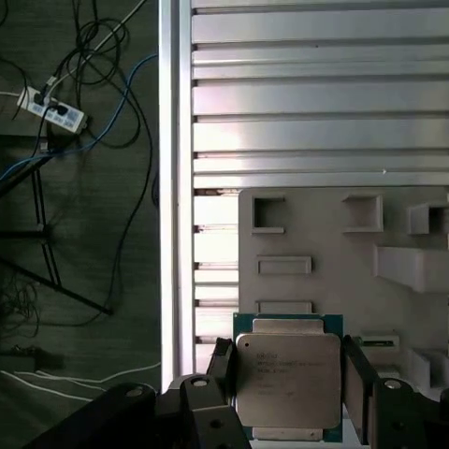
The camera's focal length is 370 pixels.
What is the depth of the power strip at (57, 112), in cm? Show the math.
Real size ≈ 24.5 cm
Edges: (21, 95), (84, 125)
Apparent size = √((84 − 21)² + (125 − 95)²) = 70 px
Distance = focal length × real size ÷ apparent size = 370 × 24.5 ÷ 70 = 129.5 cm
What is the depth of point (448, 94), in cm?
39.0
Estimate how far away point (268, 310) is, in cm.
38.1
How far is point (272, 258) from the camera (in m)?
0.379
